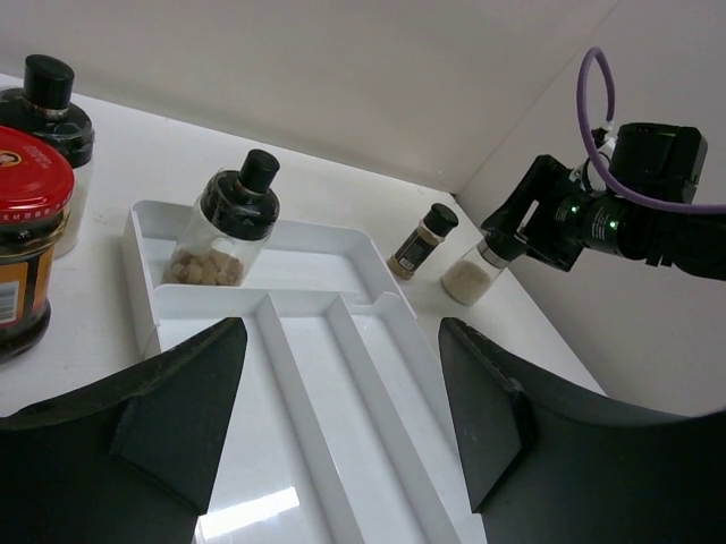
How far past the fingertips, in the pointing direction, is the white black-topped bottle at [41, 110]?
17.1 cm.
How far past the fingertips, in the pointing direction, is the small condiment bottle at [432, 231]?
31.3 cm.
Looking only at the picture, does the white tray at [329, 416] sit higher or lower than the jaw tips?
Lower.
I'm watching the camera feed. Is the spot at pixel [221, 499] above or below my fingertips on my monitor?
Below.
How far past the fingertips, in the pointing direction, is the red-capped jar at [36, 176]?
9.3 cm.
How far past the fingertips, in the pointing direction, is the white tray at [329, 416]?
6.5 cm.
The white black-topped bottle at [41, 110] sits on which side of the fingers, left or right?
Left.
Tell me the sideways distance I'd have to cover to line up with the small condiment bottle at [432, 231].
Right 10.2 cm.
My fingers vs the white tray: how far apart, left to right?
Left 1.7 cm.
